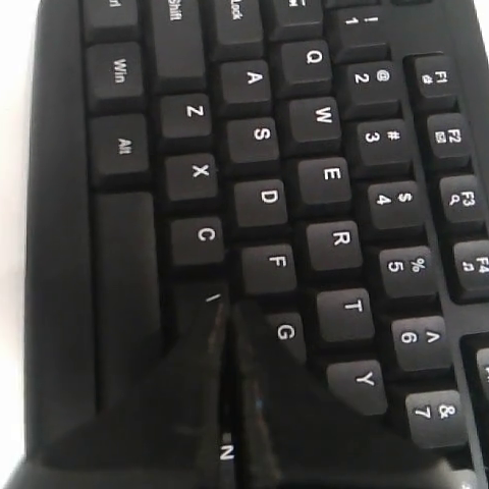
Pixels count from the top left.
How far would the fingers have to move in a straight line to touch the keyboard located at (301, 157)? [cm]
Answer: approximately 6.3 centimetres
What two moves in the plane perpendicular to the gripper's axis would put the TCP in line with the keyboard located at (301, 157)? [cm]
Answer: right 2.2 centimetres, up 4.0 centimetres
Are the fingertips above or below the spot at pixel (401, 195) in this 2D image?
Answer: below
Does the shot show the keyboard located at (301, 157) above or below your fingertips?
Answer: above
